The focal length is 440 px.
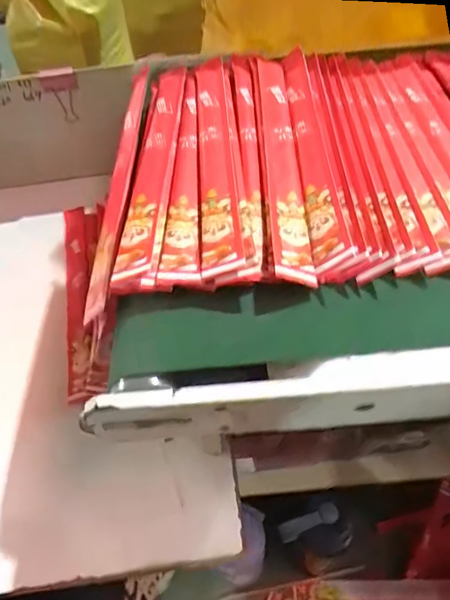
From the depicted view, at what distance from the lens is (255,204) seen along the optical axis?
0.32m

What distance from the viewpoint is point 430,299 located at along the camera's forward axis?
285mm

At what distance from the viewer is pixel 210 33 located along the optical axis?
0.56 metres

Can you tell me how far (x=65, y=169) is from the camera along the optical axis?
656 millimetres

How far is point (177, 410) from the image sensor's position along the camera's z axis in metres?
0.25

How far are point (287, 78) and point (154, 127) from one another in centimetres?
13.9

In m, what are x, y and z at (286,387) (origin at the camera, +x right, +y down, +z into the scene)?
(0.035, 0.049, 0.250)

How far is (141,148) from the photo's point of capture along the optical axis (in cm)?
37.7

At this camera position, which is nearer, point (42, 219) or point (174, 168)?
point (174, 168)

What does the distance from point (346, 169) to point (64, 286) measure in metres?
0.35

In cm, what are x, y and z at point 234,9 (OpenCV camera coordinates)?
(0.9, -29.2, 44.5)

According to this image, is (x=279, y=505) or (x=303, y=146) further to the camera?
(x=279, y=505)

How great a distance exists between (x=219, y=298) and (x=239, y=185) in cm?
9.2

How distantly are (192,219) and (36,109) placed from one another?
40.4 centimetres

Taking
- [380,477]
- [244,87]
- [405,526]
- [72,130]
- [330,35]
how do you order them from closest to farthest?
[244,87]
[380,477]
[330,35]
[72,130]
[405,526]

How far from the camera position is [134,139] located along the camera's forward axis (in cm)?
36.5

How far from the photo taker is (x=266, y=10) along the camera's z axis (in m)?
0.47

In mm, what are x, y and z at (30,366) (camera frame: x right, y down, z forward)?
(-251, 86, 571)

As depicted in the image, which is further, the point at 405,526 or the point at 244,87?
the point at 405,526

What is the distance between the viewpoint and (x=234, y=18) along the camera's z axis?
45.9cm

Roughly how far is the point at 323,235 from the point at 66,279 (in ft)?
1.11

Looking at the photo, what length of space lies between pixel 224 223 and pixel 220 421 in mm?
131

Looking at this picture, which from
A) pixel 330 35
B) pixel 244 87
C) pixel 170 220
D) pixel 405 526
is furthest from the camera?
pixel 405 526
